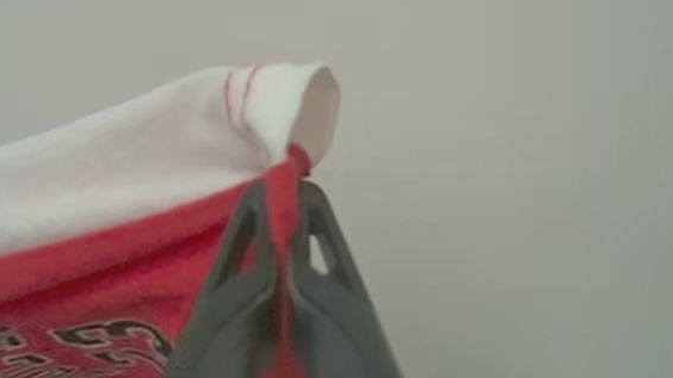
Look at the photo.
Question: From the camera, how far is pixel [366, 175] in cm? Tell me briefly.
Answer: 41.7cm or so.

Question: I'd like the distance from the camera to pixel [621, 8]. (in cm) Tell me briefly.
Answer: It's roughly 34.9cm from the lens.

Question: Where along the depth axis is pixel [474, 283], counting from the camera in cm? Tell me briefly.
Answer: Depth: 43.7cm.

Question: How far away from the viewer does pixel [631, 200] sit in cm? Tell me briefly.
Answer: Pixel [631, 200] sits about 38.4cm away.

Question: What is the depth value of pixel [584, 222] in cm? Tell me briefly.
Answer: It's about 39.8cm away.

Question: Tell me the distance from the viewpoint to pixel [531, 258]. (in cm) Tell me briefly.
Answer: I'd say 41.8cm.

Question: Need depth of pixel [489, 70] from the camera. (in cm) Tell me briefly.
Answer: About 36.8cm from the camera.

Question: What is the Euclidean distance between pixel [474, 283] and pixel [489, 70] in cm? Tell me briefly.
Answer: Roughly 15.7cm.

